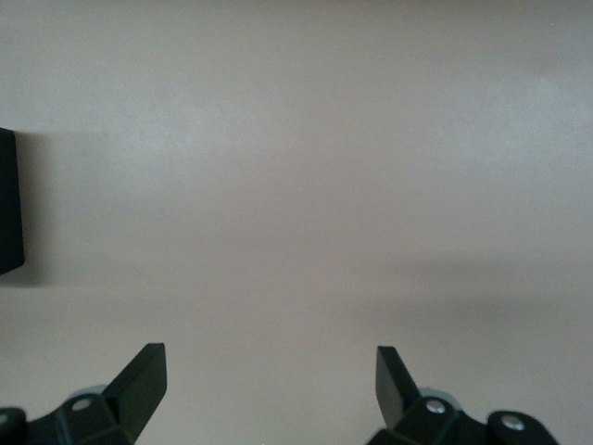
measured depth of the point at [140, 151]:
0.562 m.
distance camera to the point at [110, 218]:
0.576 m.
the point at [481, 337] range from camera:
0.576 m.
the point at [204, 19] depth from viewpoint:
0.535 m.
the point at [6, 166] distance to camera:
0.551 m.
